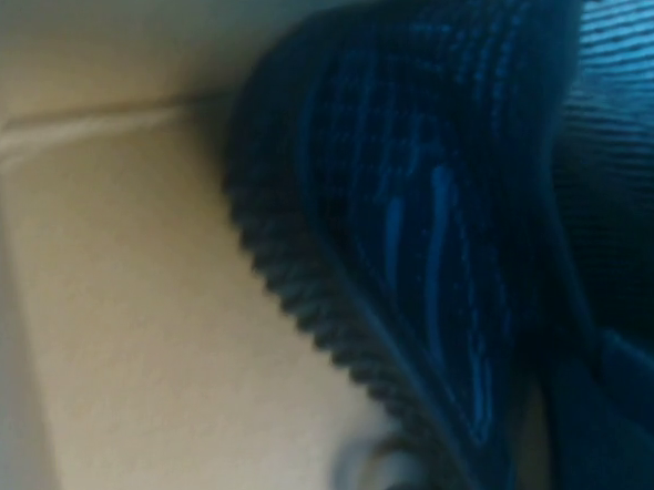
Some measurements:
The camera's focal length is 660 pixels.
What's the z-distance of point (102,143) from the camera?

205 mm.

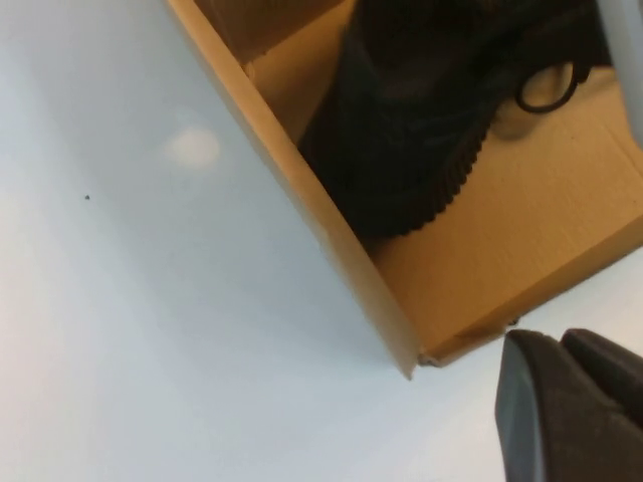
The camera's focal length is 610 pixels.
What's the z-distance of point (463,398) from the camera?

337 mm.

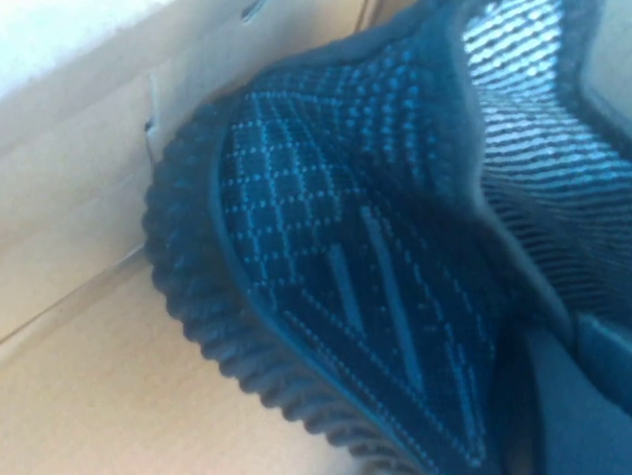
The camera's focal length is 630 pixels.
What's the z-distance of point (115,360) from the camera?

210 mm.

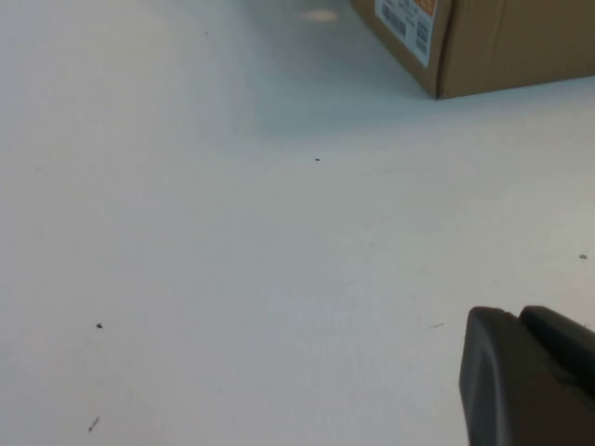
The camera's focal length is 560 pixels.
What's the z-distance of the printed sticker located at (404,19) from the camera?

435 mm.

